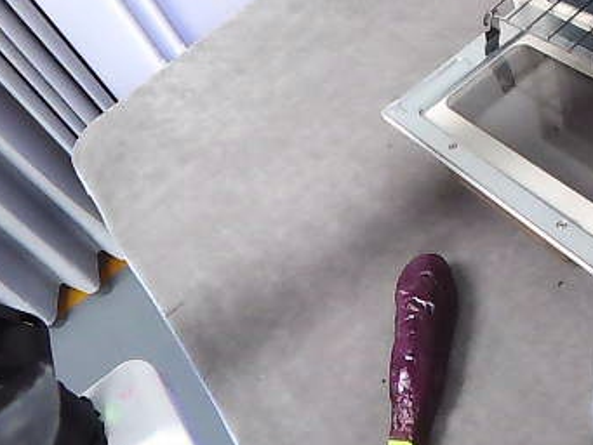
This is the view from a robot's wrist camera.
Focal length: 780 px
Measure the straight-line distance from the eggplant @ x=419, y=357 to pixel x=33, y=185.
It comes to 1.37 meters.
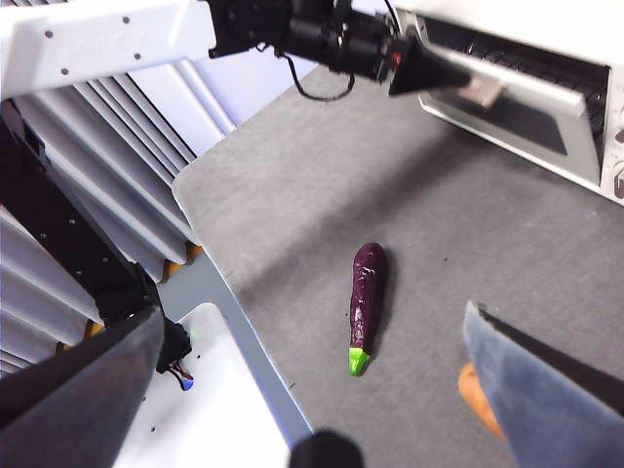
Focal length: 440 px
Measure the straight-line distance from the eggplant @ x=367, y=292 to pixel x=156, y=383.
It comes to 0.33 meters.
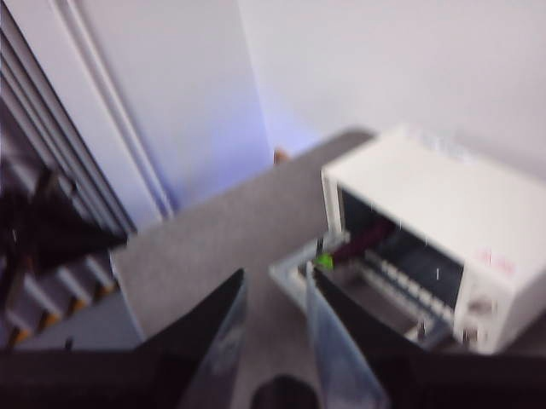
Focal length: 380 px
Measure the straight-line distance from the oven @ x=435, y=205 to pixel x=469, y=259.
It comes to 0.11 meters.
